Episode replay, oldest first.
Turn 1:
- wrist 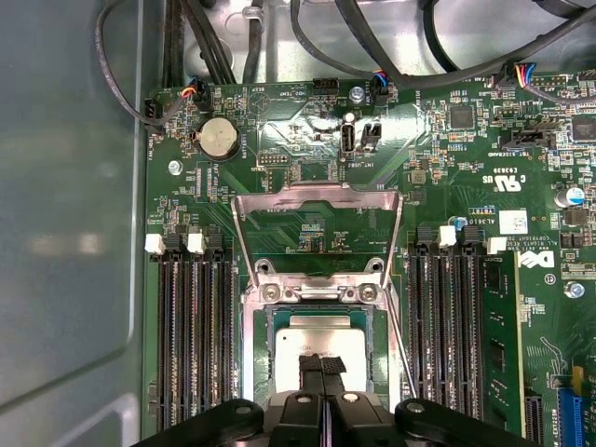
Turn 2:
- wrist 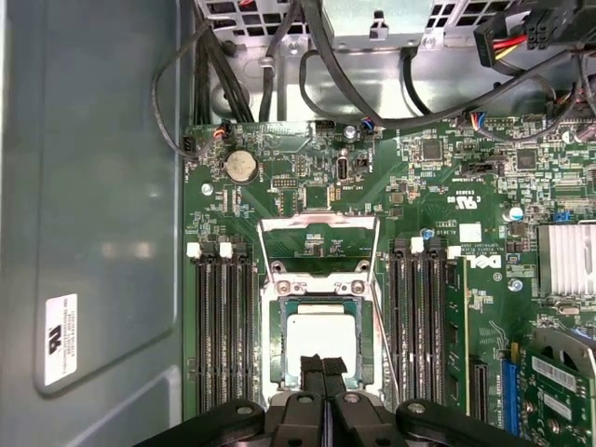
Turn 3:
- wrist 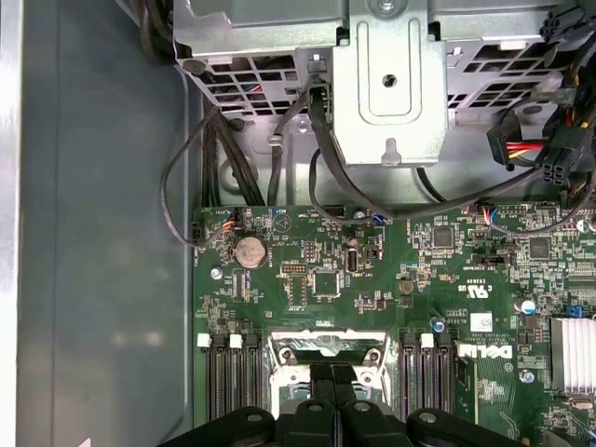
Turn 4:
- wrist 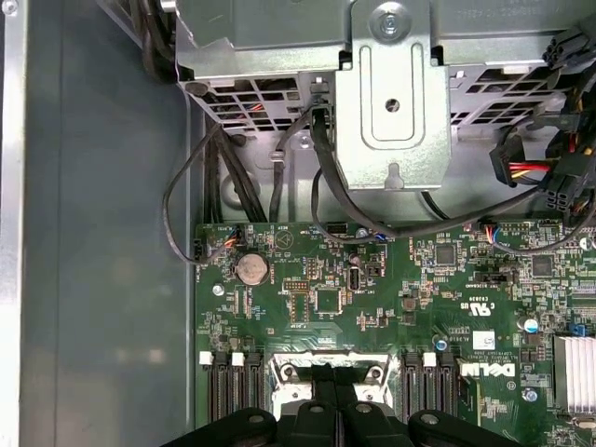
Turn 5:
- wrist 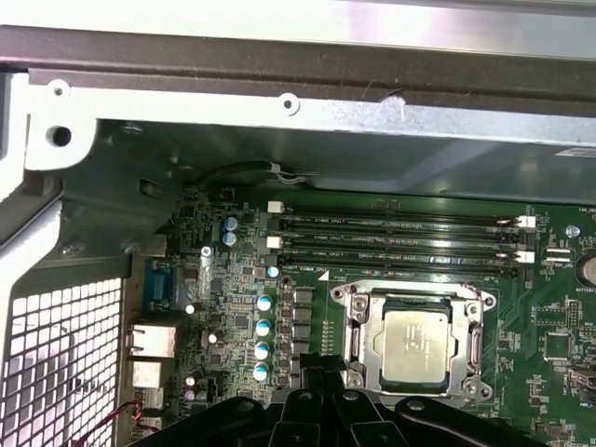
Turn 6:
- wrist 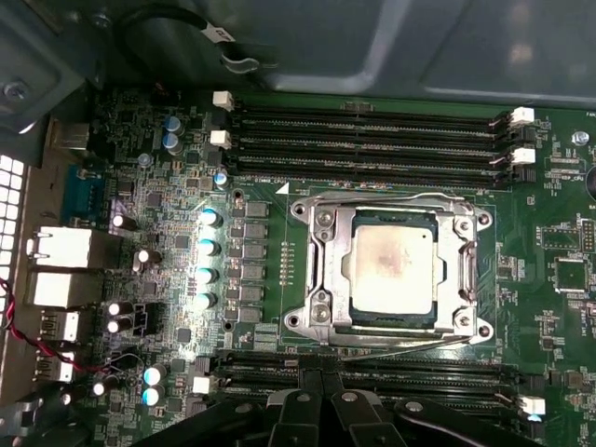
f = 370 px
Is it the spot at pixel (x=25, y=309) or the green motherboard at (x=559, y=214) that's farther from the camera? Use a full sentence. When the spot at pixel (x=25, y=309) and the green motherboard at (x=559, y=214) are compared by camera distance, the farther is the green motherboard at (x=559, y=214).
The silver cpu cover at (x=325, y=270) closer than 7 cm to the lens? No.
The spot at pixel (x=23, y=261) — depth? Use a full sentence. The spot at pixel (x=23, y=261) appears at a camera distance of 15.3 cm.
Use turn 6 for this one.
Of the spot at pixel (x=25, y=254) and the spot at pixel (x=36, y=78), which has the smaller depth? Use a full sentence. Between the spot at pixel (x=25, y=254) and the spot at pixel (x=36, y=78), the one closer to the camera is the spot at pixel (x=36, y=78).
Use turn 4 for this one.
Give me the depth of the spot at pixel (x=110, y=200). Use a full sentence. The spot at pixel (x=110, y=200) appears at a camera distance of 15.8 cm.
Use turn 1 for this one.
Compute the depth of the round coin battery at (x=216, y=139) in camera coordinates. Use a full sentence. From the lens, the round coin battery at (x=216, y=139) is about 18.6 cm away.
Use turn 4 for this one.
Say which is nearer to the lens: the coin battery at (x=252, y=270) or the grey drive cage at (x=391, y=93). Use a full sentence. Comparing the coin battery at (x=252, y=270) with the grey drive cage at (x=391, y=93), the nearer to the camera is the grey drive cage.
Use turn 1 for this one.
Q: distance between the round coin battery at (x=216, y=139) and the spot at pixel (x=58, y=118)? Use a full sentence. The straight-line distance between the round coin battery at (x=216, y=139) and the spot at pixel (x=58, y=118) is 7.0 cm.
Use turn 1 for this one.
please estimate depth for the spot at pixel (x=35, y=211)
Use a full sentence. The distance between the camera and the spot at pixel (x=35, y=211) comes out to 12.3 cm.
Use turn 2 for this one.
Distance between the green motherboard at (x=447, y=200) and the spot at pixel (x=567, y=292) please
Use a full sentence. In the real scene, the green motherboard at (x=447, y=200) and the spot at pixel (x=567, y=292) are separated by 8.7 cm, point to point.
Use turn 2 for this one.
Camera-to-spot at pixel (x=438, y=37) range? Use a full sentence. The picture puts the spot at pixel (x=438, y=37) at a depth of 25.0 cm.
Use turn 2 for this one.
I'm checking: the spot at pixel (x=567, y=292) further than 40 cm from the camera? No.
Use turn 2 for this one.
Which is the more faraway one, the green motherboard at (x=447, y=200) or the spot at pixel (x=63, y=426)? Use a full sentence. Measured from the camera, the farther of the green motherboard at (x=447, y=200) and the spot at pixel (x=63, y=426) is the green motherboard at (x=447, y=200).
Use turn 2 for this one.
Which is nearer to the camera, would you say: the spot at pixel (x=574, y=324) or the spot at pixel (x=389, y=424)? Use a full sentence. Looking at the spot at pixel (x=574, y=324) and the spot at pixel (x=389, y=424), what sits nearer the lens is the spot at pixel (x=389, y=424).
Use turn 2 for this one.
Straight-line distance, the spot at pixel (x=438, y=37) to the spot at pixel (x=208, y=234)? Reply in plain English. Straight-line distance, the spot at pixel (x=438, y=37) to the spot at pixel (x=208, y=234): 20.6 cm.
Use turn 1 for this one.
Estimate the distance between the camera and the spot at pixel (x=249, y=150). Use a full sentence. The spot at pixel (x=249, y=150) lies at roughly 19.0 cm from the camera.
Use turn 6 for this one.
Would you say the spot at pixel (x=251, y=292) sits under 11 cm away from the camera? No.
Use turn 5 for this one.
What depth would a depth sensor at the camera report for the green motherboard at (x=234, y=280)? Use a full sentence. The green motherboard at (x=234, y=280) sits 22.6 cm from the camera.
